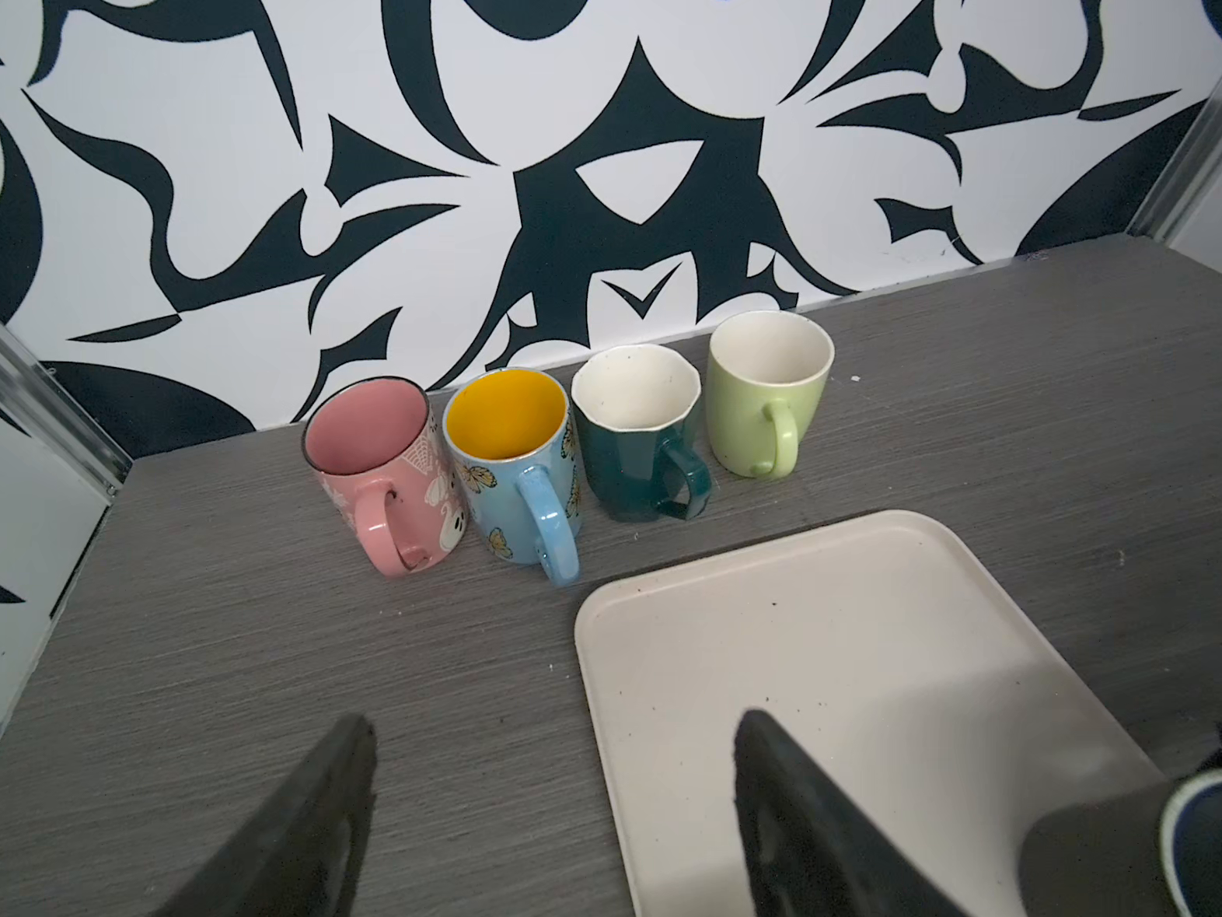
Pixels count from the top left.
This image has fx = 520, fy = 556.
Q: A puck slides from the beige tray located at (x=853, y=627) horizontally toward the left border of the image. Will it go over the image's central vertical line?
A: Yes
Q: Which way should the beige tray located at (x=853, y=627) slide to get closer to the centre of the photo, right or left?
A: Left
